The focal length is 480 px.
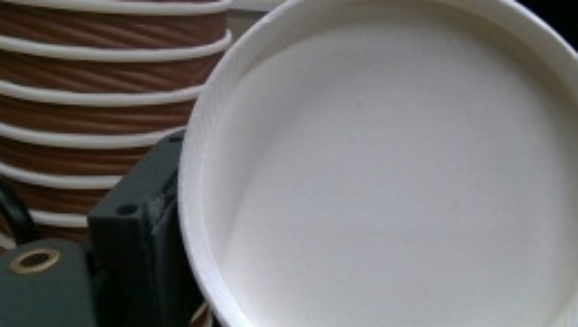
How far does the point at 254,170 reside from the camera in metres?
0.089

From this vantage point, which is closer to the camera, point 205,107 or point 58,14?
point 205,107

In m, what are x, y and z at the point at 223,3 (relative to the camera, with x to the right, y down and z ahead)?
(-0.022, -0.054, 0.165)

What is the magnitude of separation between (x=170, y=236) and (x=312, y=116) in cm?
3.2

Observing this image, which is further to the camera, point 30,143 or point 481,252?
point 30,143

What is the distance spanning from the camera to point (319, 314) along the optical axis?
0.085 metres

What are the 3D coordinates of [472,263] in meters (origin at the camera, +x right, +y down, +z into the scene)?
(0.032, 0.018, 0.083)

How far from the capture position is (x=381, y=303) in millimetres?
84

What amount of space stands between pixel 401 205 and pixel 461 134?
0.017 m

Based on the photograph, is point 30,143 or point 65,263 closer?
point 65,263

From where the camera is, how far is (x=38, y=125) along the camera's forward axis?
0.150 meters

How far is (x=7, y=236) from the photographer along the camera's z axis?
0.563ft

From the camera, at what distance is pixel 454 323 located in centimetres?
8.1

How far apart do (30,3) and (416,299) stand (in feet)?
0.409

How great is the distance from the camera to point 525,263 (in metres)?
0.080

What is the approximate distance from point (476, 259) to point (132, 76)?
11.2 cm

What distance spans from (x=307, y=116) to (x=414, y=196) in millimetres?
24

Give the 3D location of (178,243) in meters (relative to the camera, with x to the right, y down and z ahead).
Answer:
(-0.019, 0.014, 0.087)

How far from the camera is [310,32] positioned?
86 mm

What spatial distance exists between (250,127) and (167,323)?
0.117 ft

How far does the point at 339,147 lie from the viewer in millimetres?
89
